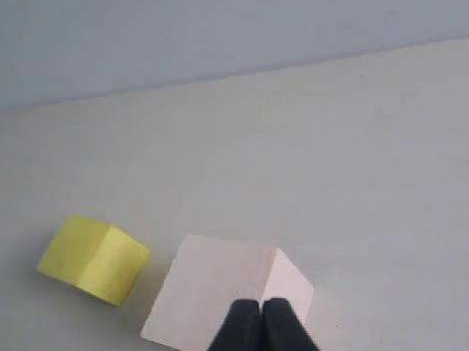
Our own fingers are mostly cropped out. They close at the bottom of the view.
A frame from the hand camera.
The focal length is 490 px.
1. left or right of the gripper, the bright yellow cube at (91,255)?
Pretty sure it's left.
2. left or right of the gripper, the large pale wood cube at (215,272)?
Pretty sure it's left.
3. How far is it, along the gripper's heading, from the fingertips to the large pale wood cube at (215,272)?
Looks like 198 mm.
